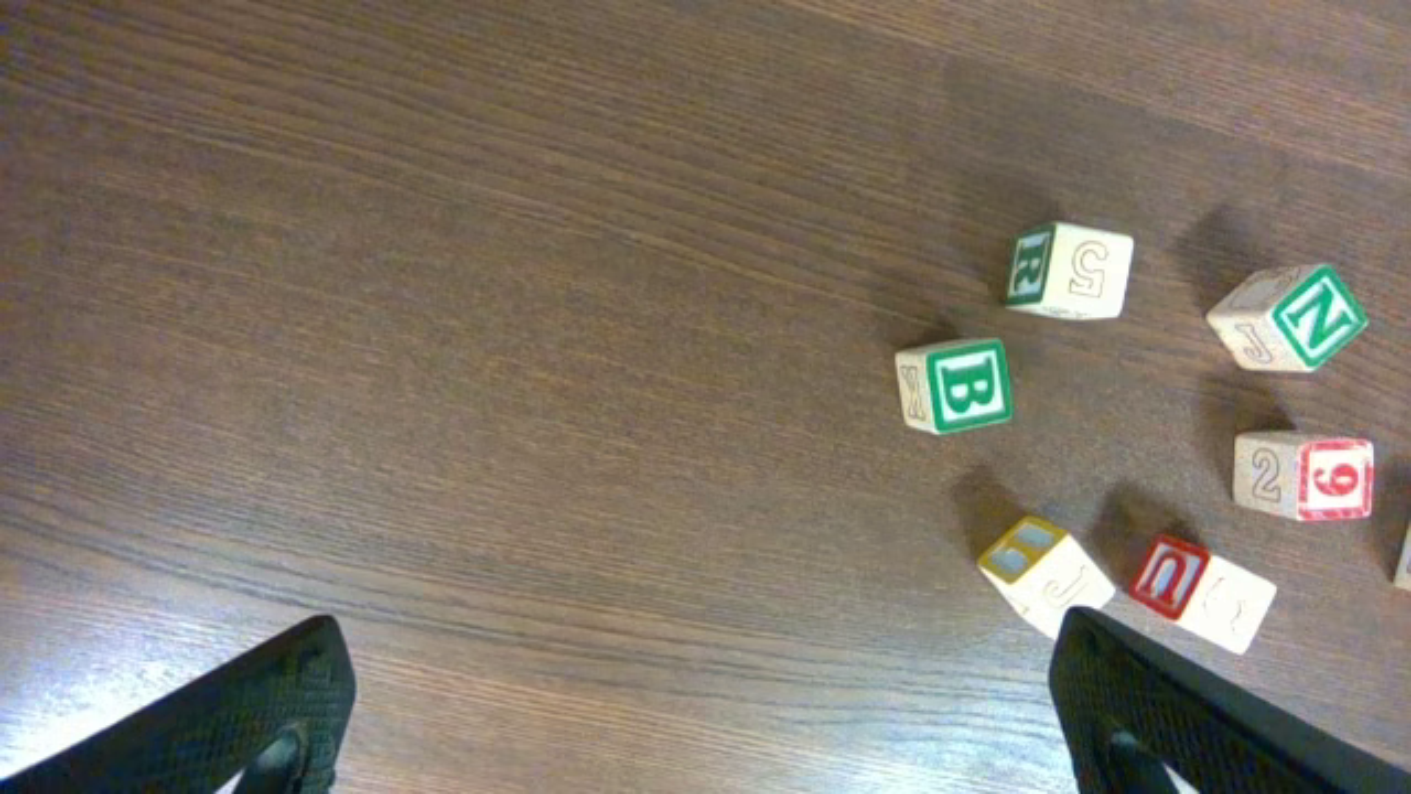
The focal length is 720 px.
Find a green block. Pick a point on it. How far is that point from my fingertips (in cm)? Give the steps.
Where the fingertips would meet: pixel (700, 652), depth ≈ 9.5 cm
Green block: pixel (1319, 318), depth ≈ 26.4 cm
Forward = object depth - fingertip depth = 26.4 - 9.5 = 16.9 cm
Right of the fingertips ≈ 22.9 cm
Down from the fingertips ≈ -6.4 cm
Total distance = √(forward² + right² + down²) = √(16.9² + 22.9² + (-6.4)²) = 29.2 cm
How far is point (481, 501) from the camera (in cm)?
27.5
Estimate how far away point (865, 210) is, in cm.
28.0
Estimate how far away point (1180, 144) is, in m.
0.288
